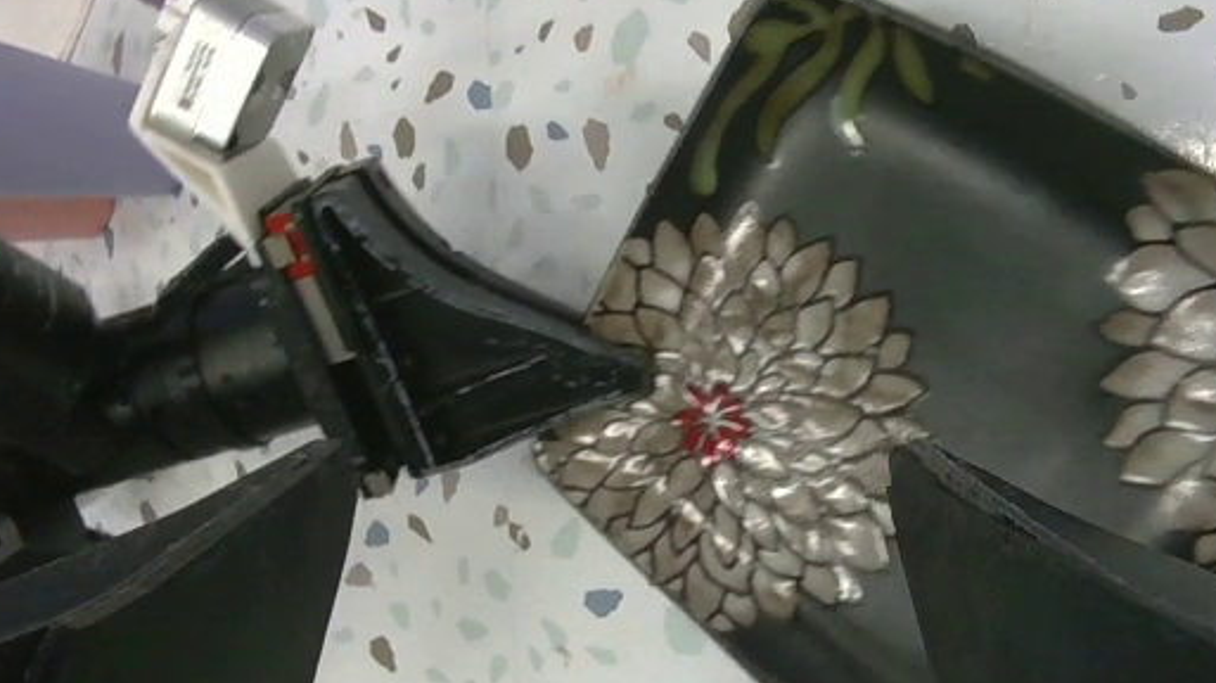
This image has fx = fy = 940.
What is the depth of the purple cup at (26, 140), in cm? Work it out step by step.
Real size ≈ 7.2 cm
Endpoints: (26, 50), (26, 198)
Size in pixels = 198 - 50 = 148 px
Depth = focal length · real size / size in pixels = 940 · 7.2 / 148 = 45.7 cm
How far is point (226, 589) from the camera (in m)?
0.103
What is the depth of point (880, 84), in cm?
27.7
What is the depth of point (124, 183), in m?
0.511
